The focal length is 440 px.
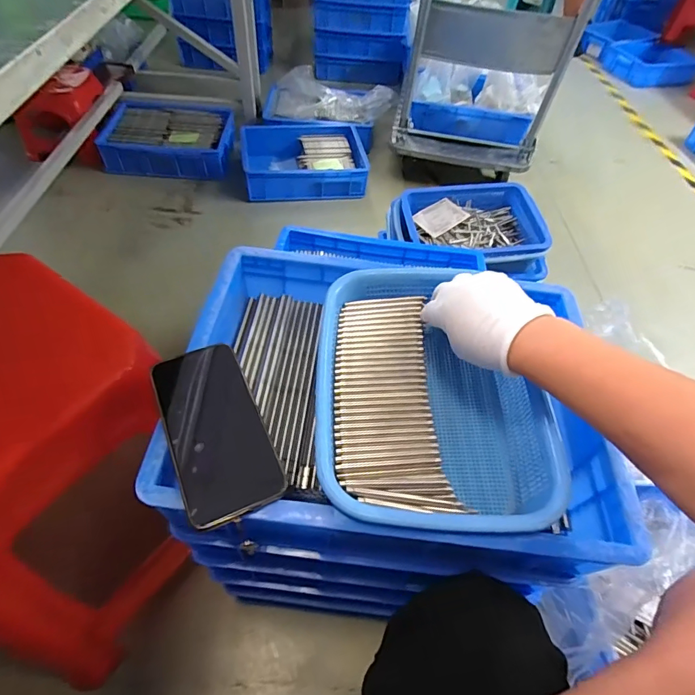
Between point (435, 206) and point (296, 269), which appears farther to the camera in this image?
point (435, 206)

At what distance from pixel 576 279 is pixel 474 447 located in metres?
1.062

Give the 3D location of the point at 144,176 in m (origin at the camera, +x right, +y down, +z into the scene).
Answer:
(-0.683, -0.577, 1.463)

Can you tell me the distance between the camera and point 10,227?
1.173 metres

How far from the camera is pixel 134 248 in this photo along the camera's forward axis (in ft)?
4.136

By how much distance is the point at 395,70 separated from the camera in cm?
192.5

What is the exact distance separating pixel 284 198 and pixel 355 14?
1006 millimetres

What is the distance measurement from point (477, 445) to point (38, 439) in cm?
43.2

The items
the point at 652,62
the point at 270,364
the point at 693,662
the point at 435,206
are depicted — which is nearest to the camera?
the point at 693,662

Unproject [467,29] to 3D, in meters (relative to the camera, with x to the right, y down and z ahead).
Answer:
(0.319, -0.842, 1.151)

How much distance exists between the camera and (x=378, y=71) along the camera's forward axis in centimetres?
194.5

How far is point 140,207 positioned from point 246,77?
22.69 inches

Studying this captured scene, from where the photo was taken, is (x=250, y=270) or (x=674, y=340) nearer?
(x=250, y=270)

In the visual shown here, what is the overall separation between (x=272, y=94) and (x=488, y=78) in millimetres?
783

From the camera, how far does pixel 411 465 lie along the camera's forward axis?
383 mm

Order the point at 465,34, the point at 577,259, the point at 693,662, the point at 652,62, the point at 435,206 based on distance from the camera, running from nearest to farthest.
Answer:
the point at 693,662, the point at 435,206, the point at 465,34, the point at 577,259, the point at 652,62

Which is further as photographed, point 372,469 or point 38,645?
point 38,645

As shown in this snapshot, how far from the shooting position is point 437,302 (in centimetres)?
43.8

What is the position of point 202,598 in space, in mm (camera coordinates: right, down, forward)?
(-232, 401, 696)

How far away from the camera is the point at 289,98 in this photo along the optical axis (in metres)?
1.618

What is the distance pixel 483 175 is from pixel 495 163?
230 mm

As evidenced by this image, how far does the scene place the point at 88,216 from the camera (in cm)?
130.3

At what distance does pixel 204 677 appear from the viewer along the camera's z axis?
65.8cm
